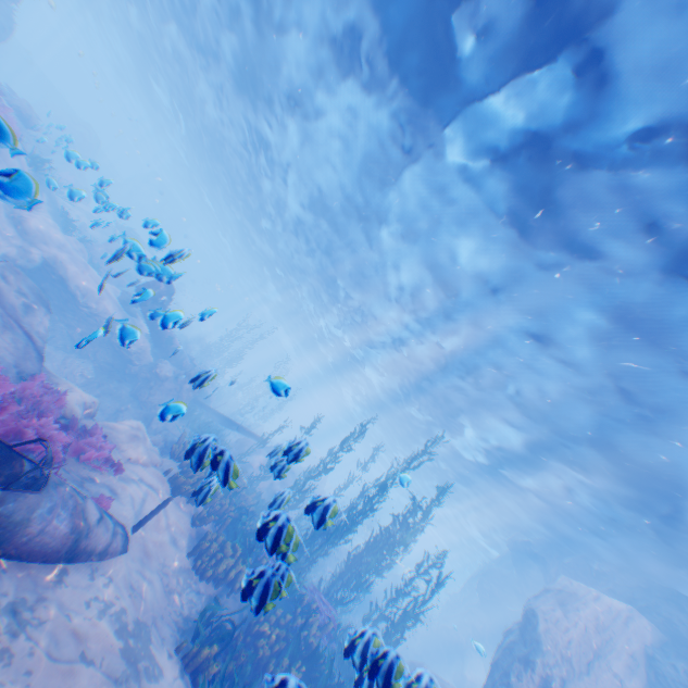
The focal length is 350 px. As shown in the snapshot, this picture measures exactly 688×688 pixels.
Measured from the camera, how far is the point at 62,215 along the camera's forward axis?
753 inches

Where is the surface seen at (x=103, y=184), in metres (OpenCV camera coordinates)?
(-6.77, -4.50, 9.84)

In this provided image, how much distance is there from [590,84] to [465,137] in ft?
11.1

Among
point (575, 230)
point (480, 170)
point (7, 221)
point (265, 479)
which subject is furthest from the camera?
point (265, 479)

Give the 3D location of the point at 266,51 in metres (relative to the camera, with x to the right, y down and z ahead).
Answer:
(-3.42, -12.97, 15.47)

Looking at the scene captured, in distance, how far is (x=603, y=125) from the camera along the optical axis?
7.29 m

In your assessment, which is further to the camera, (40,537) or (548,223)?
(548,223)

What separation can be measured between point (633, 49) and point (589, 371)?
8.47m

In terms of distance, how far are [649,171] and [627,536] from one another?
15.2 m

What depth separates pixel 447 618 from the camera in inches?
1155

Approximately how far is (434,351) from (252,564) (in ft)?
43.7

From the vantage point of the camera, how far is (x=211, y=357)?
111 ft

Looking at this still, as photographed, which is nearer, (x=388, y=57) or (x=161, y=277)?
(x=161, y=277)

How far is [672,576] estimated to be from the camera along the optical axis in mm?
14001

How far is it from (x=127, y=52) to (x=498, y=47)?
4250cm

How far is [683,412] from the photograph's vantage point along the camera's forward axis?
9563mm

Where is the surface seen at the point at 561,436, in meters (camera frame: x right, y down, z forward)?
(9.09, 3.87, 14.51)

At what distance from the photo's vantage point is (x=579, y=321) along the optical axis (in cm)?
1053

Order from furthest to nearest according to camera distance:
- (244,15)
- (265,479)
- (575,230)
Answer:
(265,479) → (244,15) → (575,230)

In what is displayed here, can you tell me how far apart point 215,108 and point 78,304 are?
17.0 m

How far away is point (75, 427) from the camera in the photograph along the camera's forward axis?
318 inches

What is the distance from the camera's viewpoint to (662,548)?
1348 centimetres

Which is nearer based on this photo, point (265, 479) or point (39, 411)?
point (39, 411)
